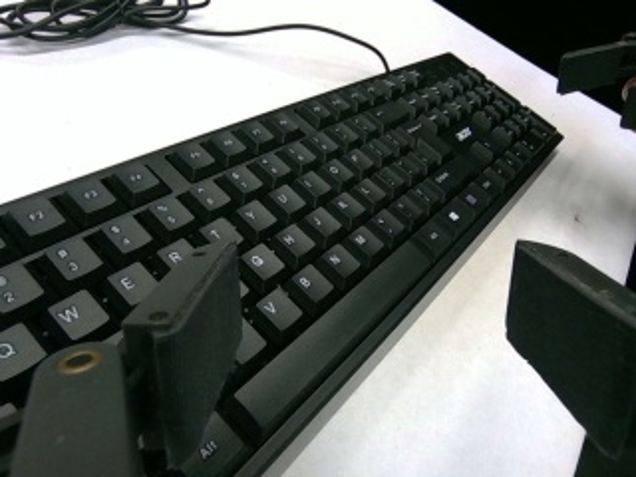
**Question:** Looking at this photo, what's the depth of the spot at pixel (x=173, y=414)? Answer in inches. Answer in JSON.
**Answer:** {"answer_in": 2.7}

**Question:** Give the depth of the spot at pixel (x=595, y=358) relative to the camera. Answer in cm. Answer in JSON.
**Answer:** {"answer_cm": 7.0}

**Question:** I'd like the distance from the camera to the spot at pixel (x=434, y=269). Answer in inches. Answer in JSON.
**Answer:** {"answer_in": 8.0}

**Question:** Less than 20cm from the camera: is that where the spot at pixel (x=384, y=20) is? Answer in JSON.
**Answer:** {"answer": false}

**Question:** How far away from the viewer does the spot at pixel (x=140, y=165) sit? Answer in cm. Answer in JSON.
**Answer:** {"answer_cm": 18.0}

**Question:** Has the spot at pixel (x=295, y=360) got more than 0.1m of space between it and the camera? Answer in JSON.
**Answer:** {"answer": true}

